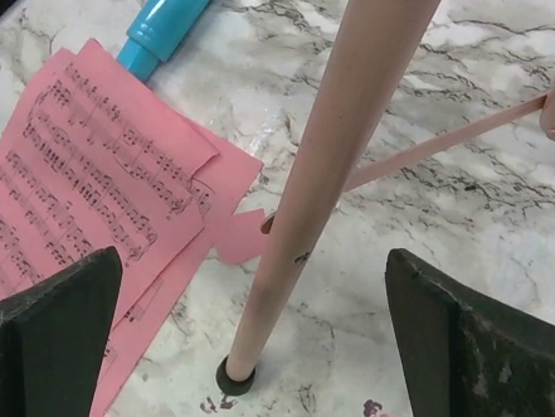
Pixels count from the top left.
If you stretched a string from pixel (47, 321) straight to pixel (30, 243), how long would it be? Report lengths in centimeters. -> 27.4 centimeters
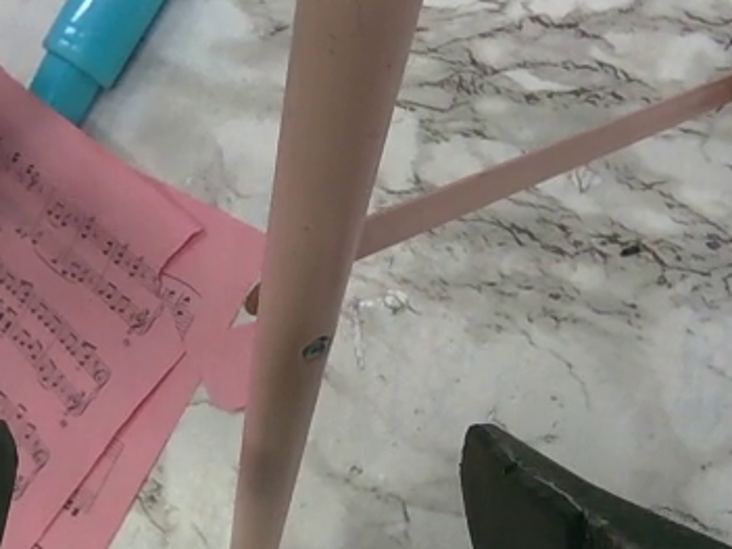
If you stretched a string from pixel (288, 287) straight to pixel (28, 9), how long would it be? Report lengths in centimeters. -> 32.1 centimeters
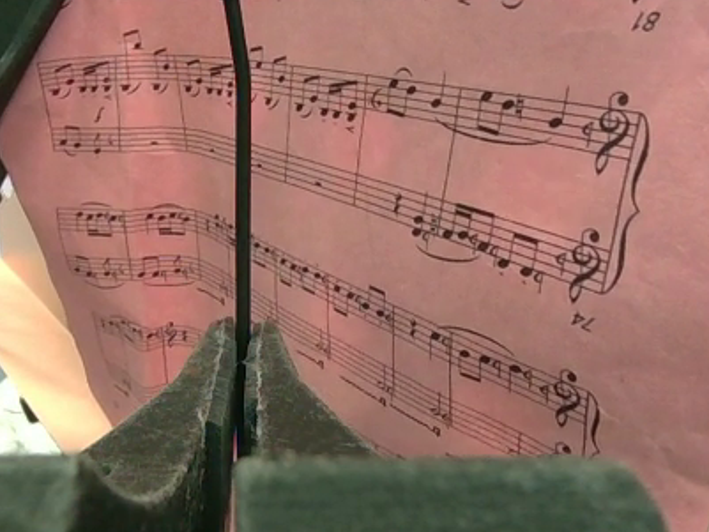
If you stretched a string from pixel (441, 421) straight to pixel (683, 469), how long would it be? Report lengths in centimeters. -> 5.1 centimeters
